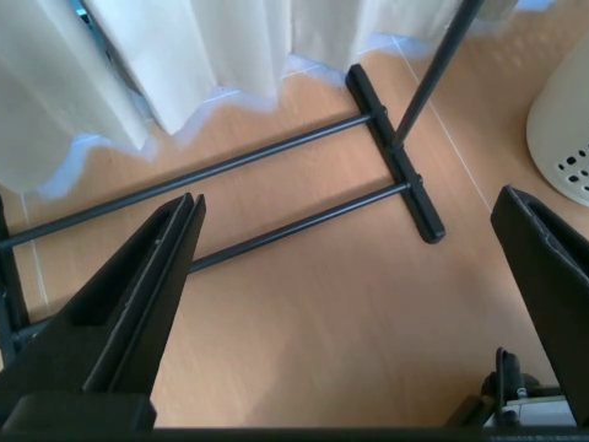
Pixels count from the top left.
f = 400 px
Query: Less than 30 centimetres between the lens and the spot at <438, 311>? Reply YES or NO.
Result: NO.
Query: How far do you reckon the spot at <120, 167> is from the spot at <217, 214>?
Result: Best guess: 22.0 centimetres.
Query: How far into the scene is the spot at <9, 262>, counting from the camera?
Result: Somewhere near 74.4 centimetres.
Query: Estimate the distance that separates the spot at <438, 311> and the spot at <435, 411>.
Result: About 17.5 centimetres.
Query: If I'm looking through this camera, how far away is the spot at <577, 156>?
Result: The camera is 70.0 centimetres from the spot at <577, 156>.
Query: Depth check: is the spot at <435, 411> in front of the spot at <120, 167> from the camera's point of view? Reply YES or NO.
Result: YES.
